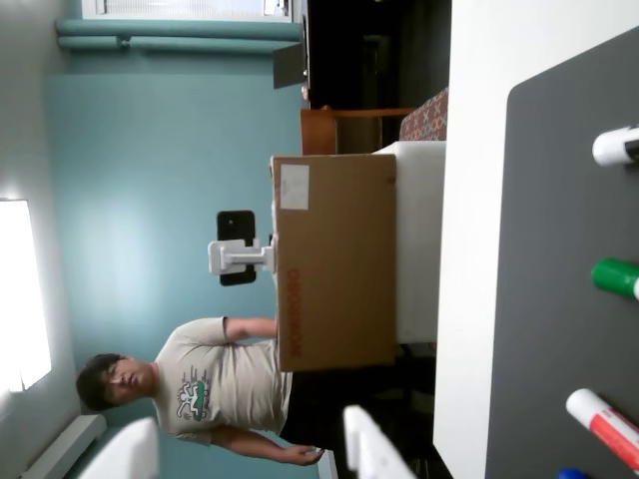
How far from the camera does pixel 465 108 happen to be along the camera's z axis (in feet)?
1.17

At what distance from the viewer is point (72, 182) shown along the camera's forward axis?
110.99 inches

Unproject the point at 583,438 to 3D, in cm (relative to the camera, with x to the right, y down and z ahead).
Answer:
(16.5, 12.0, 21.3)

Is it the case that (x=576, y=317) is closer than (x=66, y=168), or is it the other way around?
(x=576, y=317)

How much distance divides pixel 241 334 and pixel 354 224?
0.93m

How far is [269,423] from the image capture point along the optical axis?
135.1cm

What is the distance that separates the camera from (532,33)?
0.26 meters

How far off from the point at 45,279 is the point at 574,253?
10.895 ft

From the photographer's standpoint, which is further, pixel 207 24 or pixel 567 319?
pixel 207 24

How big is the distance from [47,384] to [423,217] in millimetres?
3190

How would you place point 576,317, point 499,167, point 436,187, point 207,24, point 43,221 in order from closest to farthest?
point 576,317 → point 499,167 → point 436,187 → point 43,221 → point 207,24

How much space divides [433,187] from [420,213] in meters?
0.06

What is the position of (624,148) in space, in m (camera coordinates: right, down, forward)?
(0.150, -0.047, 0.168)

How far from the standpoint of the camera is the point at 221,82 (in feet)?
9.75

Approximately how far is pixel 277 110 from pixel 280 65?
1.595ft

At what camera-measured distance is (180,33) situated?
10.192ft

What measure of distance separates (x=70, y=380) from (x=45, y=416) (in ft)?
1.10

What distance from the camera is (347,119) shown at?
2055 millimetres

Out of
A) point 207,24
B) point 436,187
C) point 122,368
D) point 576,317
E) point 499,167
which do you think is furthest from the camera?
point 207,24

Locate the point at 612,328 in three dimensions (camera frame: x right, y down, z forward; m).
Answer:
(0.166, 0.047, 0.195)

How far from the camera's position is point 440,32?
7.062 feet

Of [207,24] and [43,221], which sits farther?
[207,24]

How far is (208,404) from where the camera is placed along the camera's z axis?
51.74 inches
